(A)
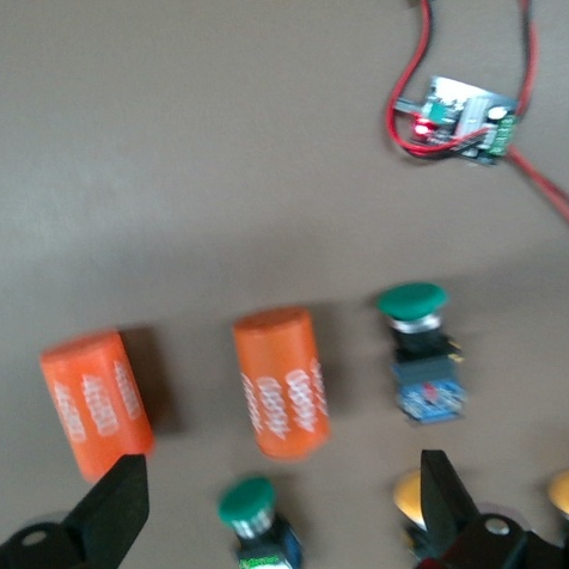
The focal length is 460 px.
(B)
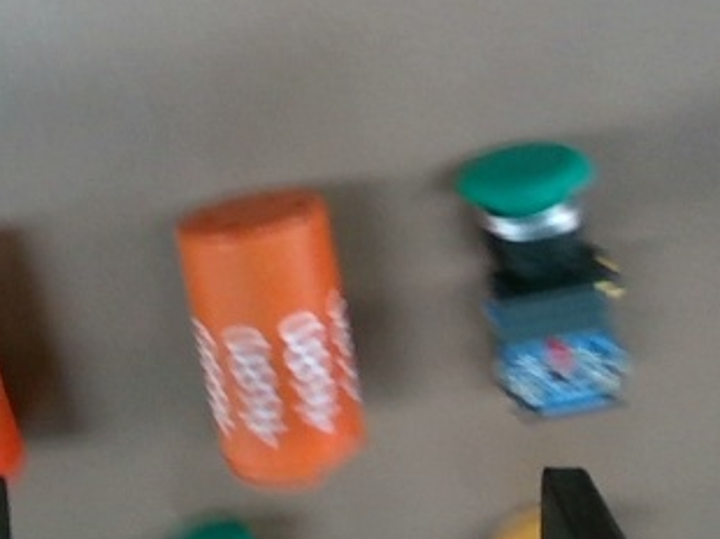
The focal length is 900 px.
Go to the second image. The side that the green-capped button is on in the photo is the right.
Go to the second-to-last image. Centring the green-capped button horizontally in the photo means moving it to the left.
